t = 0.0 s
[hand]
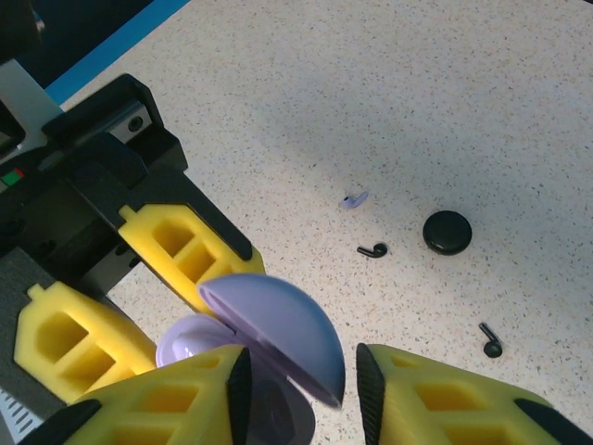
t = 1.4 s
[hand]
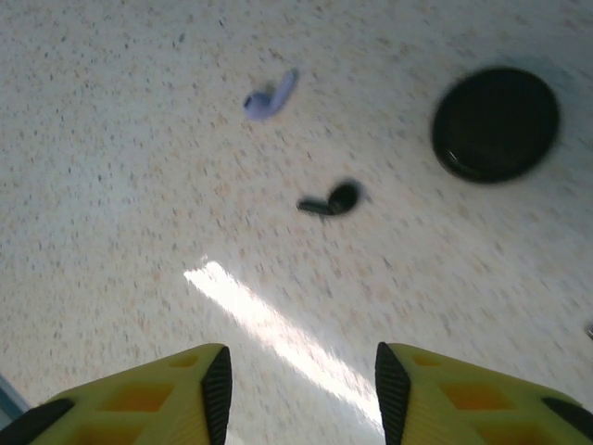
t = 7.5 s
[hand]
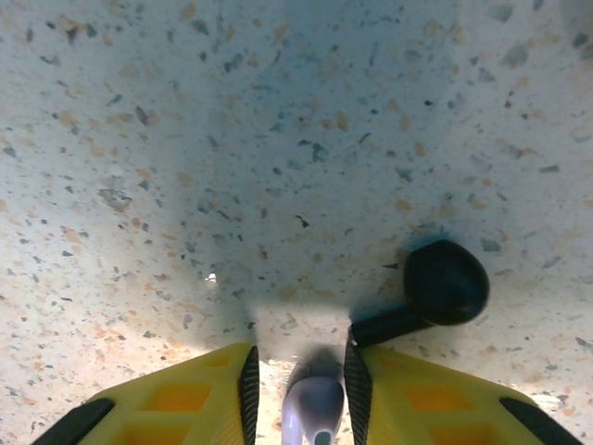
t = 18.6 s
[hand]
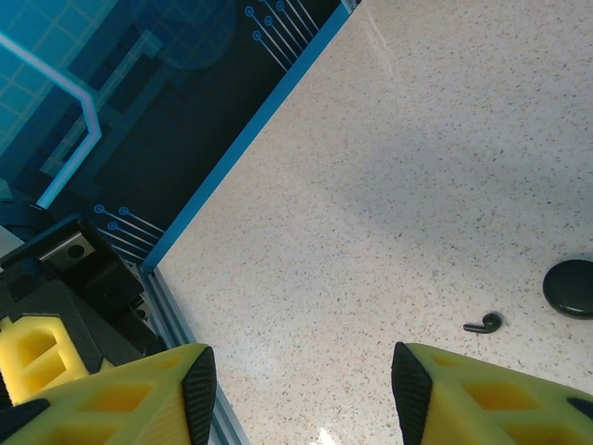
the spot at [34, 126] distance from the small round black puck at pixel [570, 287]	731 millimeters
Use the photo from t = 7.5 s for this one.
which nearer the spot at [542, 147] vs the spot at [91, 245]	the spot at [542, 147]
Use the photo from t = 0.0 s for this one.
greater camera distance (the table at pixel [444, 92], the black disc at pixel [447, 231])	the table
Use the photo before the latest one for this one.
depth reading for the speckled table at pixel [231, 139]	73 millimeters
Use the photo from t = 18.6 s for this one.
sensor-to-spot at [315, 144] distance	591 millimeters
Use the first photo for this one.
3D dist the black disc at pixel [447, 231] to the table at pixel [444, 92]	194 millimeters
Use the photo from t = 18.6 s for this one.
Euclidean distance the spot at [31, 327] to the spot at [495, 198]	397 millimeters
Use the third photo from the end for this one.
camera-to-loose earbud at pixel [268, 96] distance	195 millimeters
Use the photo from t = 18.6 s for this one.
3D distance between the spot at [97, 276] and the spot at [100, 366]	51 millimeters
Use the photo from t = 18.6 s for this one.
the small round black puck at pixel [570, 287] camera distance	289 millimeters
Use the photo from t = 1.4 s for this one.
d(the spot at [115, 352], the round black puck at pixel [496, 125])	263 millimeters
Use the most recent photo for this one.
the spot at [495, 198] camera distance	377 millimeters
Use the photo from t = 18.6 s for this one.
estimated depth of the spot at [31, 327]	112 millimeters
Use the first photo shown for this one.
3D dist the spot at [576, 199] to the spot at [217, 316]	429 millimeters
